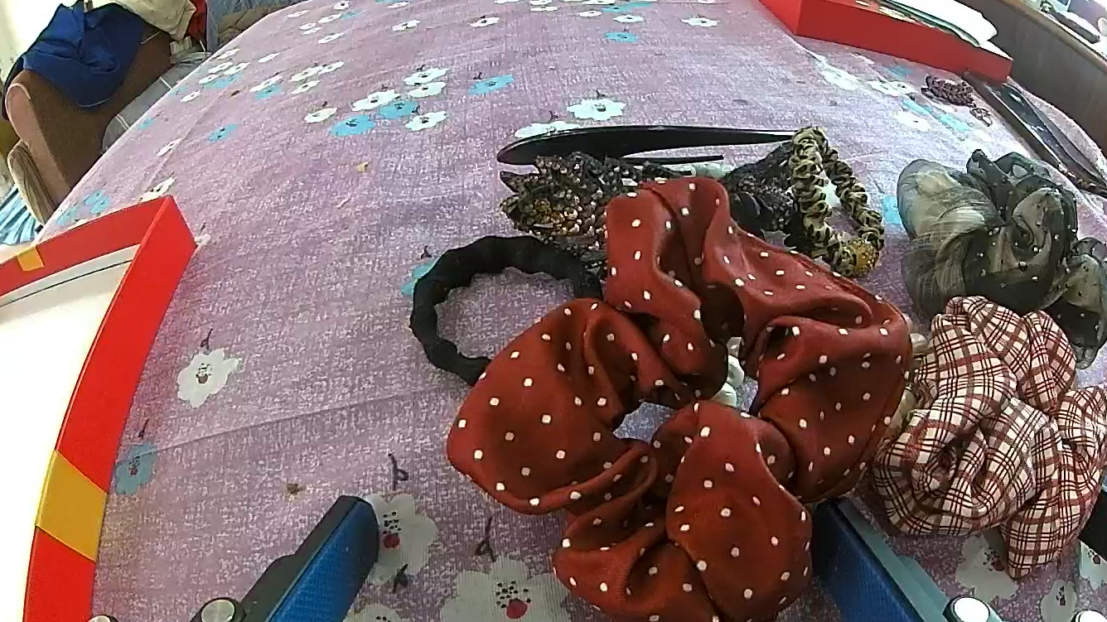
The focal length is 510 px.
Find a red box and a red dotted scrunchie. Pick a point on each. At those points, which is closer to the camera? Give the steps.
Red box: at (818, 4), depth ~ 29.5 cm
Red dotted scrunchie: at (689, 531), depth ~ 8.3 cm
Depths: 8.3 < 29.5
Closer: red dotted scrunchie
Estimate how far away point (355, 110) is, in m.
0.239
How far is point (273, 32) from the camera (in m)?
0.383
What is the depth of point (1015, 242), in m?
0.119
